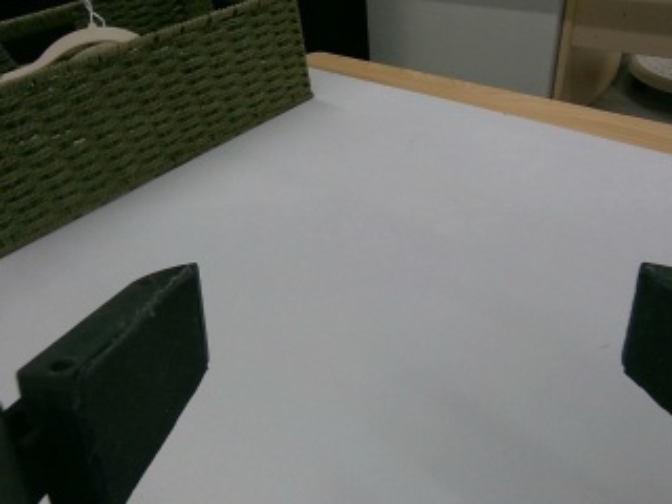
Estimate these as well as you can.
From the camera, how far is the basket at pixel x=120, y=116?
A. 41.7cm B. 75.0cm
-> A. 41.7cm
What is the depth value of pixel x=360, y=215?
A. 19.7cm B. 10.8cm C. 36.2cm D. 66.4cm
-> C. 36.2cm
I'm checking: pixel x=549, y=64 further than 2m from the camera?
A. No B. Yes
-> A. No
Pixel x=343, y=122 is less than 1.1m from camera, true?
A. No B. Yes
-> B. Yes
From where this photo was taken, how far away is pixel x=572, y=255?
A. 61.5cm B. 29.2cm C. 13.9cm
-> B. 29.2cm
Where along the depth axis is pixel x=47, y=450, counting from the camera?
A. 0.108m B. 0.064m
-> B. 0.064m
